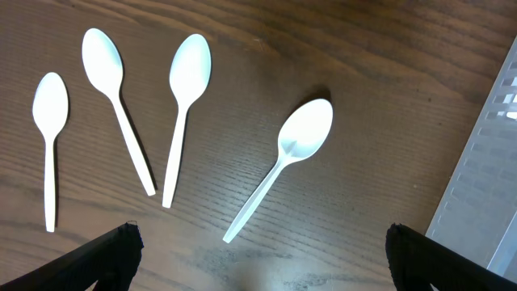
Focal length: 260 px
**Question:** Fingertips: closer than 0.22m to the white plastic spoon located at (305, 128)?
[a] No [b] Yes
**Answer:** b

